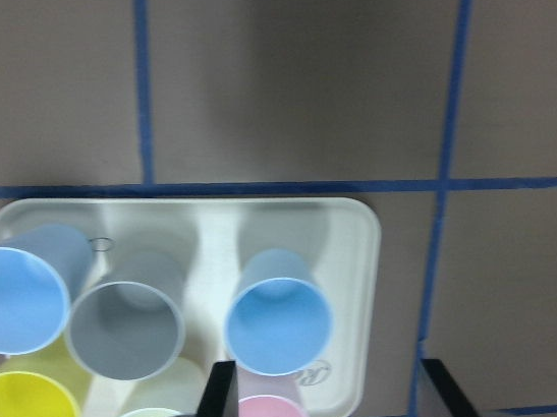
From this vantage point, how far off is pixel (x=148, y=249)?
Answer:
42 cm
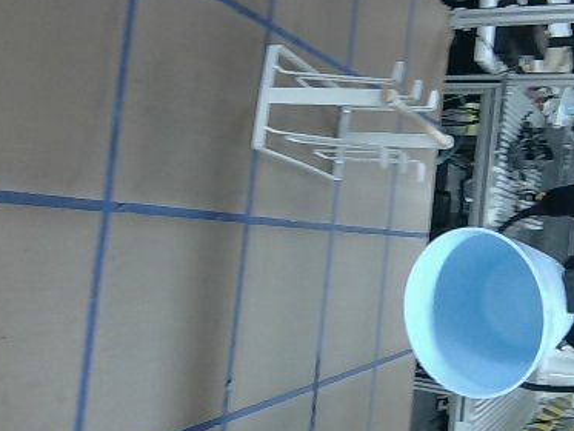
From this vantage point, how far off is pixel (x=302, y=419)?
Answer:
105 cm
